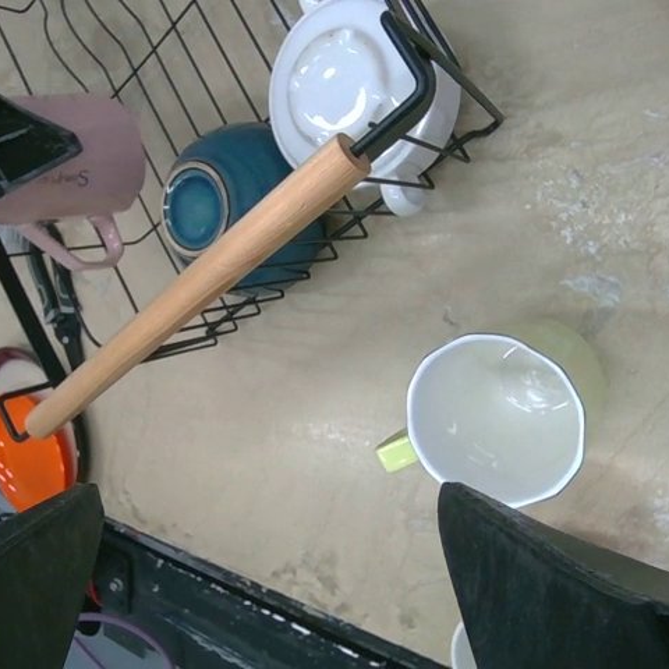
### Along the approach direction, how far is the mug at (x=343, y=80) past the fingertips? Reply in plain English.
0.257 metres forward.

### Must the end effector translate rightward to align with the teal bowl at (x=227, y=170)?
no

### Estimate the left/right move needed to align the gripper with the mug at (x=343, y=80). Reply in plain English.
Looks like 0.044 metres to the right.

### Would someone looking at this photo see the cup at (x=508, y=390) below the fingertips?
No.

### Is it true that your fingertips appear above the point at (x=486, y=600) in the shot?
Yes.

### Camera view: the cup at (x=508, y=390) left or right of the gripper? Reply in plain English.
Going by the photo, right.

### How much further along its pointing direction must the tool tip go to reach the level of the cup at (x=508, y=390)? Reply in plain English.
Approx. 0.174 metres.

